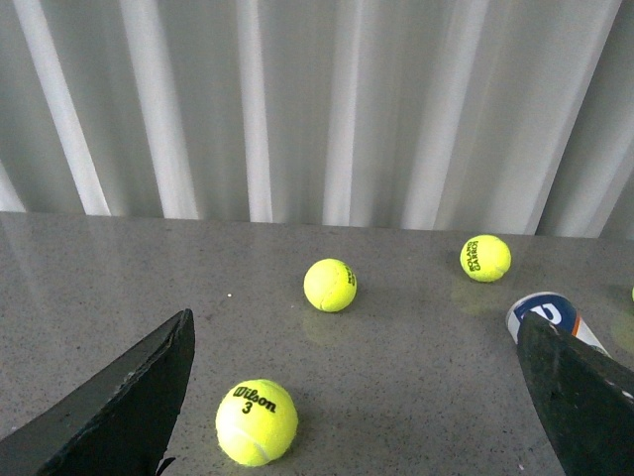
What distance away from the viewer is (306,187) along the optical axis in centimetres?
70.4

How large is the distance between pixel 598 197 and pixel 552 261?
137 millimetres

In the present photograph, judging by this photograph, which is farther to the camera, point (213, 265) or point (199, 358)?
point (213, 265)

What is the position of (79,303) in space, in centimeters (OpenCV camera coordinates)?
(-30.1, 7.6, 49.8)

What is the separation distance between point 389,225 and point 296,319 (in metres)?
0.322

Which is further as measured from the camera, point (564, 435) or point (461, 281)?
point (461, 281)

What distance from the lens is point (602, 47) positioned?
53.8 cm

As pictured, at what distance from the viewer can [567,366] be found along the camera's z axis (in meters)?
0.082

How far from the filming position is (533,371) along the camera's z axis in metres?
0.093

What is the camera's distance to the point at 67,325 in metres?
0.465

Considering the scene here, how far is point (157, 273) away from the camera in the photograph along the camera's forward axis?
0.563 metres

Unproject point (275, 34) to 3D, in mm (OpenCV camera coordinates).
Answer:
(-57, -291, 546)

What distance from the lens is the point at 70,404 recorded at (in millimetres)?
67

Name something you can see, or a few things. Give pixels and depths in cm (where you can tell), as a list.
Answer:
- Wilson ball (256, 422): 30.9 cm
- tennis can (549, 315)

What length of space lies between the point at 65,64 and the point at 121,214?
25.5 centimetres

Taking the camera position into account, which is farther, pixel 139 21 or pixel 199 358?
pixel 139 21

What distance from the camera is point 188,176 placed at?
66.0 centimetres

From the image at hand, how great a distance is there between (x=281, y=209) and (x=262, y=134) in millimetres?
141
